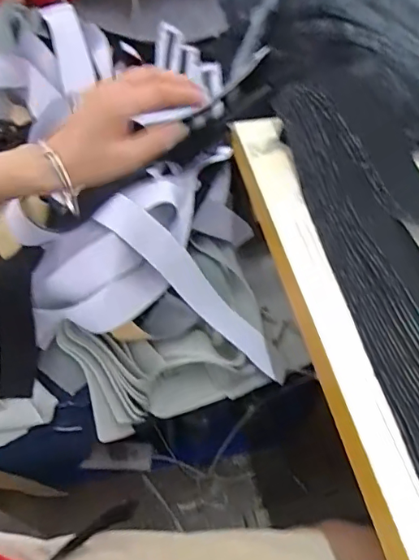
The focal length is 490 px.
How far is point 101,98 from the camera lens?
0.369m

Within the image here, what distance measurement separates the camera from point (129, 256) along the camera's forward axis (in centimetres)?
59.3

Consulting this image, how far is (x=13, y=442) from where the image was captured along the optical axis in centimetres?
60.7

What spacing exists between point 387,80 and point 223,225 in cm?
28.8

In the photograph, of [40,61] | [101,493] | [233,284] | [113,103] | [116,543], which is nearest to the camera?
[113,103]

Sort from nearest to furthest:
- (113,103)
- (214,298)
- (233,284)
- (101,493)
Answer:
(113,103) < (214,298) < (233,284) < (101,493)

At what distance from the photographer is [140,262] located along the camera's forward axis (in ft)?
1.986

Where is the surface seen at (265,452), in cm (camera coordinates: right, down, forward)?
(12.9, 40.0, 114.9)

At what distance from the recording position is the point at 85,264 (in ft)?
1.896

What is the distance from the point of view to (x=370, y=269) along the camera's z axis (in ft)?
1.475

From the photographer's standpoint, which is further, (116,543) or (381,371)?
(116,543)

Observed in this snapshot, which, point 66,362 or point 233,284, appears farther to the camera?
point 233,284

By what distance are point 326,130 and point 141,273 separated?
0.869 feet

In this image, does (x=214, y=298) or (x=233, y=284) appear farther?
(x=233, y=284)

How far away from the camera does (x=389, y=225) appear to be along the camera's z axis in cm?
48.6

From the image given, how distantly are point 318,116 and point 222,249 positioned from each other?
0.294 m

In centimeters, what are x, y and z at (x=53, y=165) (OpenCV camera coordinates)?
(-12.4, -9.1, 39.0)

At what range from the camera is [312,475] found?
1.139 meters

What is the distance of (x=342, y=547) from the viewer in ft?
1.763

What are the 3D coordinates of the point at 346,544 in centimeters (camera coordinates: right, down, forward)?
(14.7, 28.5, 53.8)

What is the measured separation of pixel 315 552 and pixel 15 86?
78.1 cm

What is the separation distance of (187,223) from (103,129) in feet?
0.949

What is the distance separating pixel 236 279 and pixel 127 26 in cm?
69.6
